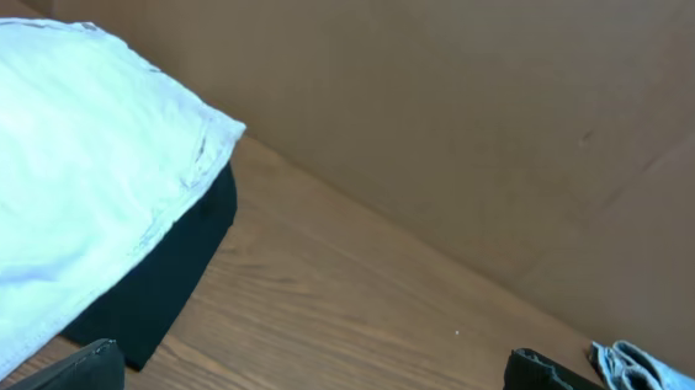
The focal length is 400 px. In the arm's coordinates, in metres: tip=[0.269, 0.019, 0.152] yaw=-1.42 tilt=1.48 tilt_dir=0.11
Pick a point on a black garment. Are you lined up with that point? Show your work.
Black garment: at (128, 318)
Where the gripper would land if lowered straight down: below the picture
Offset right in the picture ≈ -0.052 m
Offset up in the picture ≈ 0.125 m
Picture right, in the arm's axes = (cos(yaw), sin(yaw)) = (cos(-1.42), sin(-1.42)) = (0.150, -0.989)
Picture up, in the arm's axes = (-sin(yaw), cos(yaw)) = (0.989, 0.150)
Move = offset right × picture right + offset up × picture up = -0.052 × (0.150, -0.989) + 0.125 × (0.989, 0.150) = (0.116, 0.070) m
Target = tip + move = (0.269, 0.019) + (0.116, 0.070) = (0.385, 0.089) m
Length of the move = √(0.116² + 0.070²) = 0.135 m
Lined up (within 0.02 m)? 0.135 ≥ 0.02, so no
